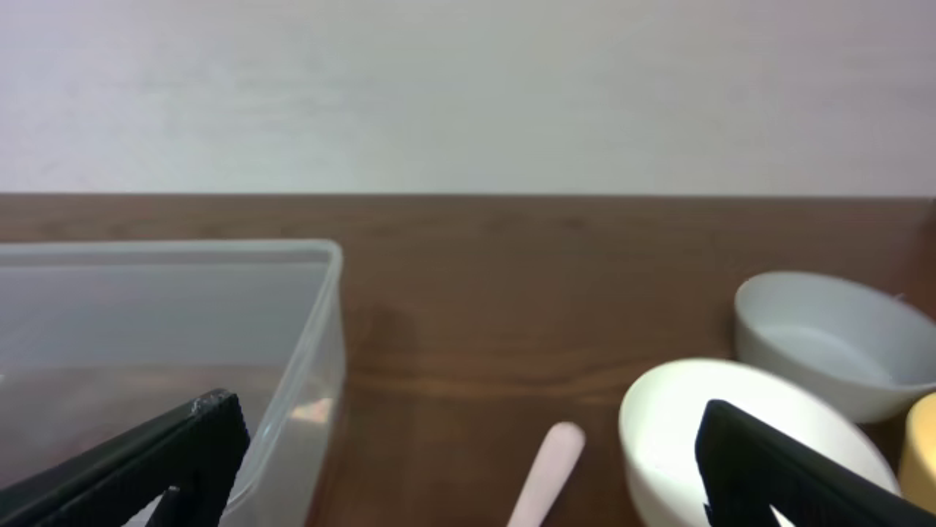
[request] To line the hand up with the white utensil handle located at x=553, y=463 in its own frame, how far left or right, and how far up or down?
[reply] Right 5.0 cm, down 14.5 cm
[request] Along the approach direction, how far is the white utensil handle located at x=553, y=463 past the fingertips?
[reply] 12.6 cm
